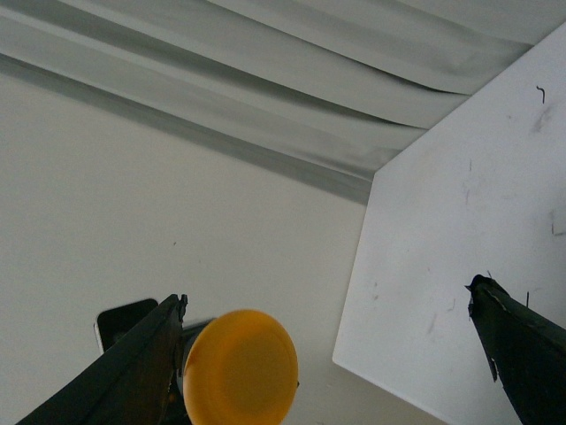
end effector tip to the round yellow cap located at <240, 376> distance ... 1.1 in.
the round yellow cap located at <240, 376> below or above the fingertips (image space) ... Below.
